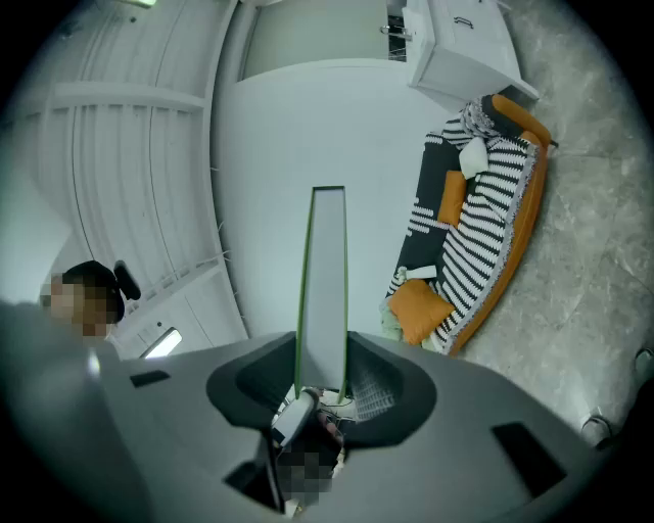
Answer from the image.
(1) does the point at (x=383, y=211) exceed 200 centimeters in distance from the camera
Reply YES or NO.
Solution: NO
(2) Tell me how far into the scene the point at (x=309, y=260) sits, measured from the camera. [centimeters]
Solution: 11.9 centimeters
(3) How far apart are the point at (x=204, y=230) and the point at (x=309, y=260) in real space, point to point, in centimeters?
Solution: 204.8 centimeters
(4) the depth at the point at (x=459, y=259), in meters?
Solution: 0.787 meters
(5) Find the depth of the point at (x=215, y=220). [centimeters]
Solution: 156.4 centimeters
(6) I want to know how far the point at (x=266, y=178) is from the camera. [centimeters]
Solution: 129.1 centimeters
